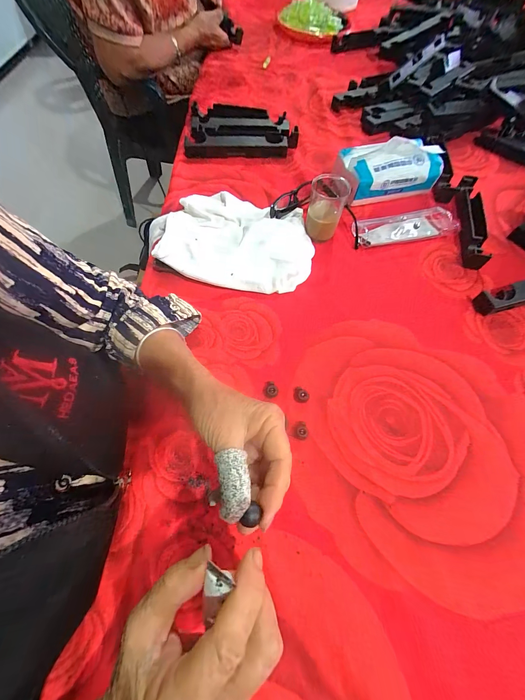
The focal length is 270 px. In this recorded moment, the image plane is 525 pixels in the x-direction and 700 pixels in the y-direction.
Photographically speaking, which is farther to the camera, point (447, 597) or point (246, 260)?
point (246, 260)

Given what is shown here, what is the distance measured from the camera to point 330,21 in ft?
2.318

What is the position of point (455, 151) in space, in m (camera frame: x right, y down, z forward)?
(0.390, -0.402, 0.545)

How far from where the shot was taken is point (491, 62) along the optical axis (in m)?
0.608

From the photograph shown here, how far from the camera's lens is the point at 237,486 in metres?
0.183

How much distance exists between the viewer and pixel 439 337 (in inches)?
14.14

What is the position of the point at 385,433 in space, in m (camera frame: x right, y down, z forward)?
(0.141, 0.096, 0.308)

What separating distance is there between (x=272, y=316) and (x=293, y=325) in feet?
0.102

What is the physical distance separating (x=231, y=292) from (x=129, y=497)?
0.897 feet

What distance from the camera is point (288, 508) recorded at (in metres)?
0.272

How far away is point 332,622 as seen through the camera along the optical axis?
0.766ft

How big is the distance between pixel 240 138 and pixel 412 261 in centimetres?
39.5

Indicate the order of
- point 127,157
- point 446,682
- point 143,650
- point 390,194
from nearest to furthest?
point 143,650 → point 446,682 → point 390,194 → point 127,157

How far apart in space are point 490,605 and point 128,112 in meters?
1.133

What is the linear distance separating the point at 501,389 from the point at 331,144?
1.752 ft

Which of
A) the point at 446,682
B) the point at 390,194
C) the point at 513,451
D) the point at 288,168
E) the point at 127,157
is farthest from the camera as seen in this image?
the point at 127,157

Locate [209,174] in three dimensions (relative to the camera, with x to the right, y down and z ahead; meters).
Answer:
(-0.098, -0.323, 0.496)

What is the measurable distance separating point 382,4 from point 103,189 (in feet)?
4.019

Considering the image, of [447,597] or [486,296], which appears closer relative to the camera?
[447,597]

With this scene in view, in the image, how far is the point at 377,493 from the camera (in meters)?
0.280

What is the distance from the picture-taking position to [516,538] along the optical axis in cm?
25.9

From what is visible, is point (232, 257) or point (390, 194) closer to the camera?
point (232, 257)

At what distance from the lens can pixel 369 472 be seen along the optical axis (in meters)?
0.290
